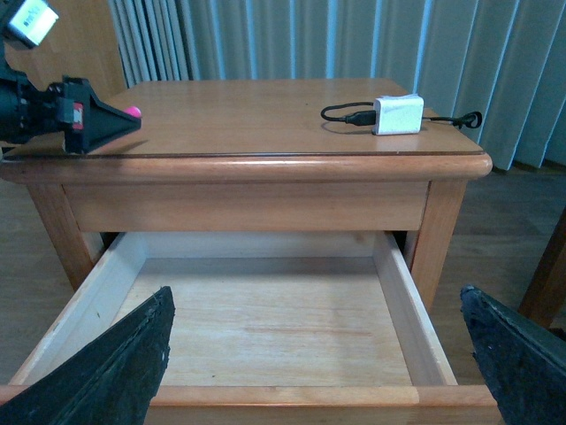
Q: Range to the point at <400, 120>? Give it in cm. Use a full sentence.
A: The point at <400, 120> has a depth from the camera of 36.2 cm.
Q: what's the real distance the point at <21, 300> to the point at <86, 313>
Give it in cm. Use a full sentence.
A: The point at <21, 300> and the point at <86, 313> are 67.4 cm apart.
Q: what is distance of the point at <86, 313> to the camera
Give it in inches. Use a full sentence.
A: The point at <86, 313> is at a depth of 14.1 in.
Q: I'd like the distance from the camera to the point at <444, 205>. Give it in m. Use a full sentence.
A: The depth of the point at <444, 205> is 0.364 m.
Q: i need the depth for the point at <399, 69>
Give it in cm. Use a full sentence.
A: The point at <399, 69> sits 116.0 cm from the camera.
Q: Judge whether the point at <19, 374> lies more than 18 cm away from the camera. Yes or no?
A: Yes
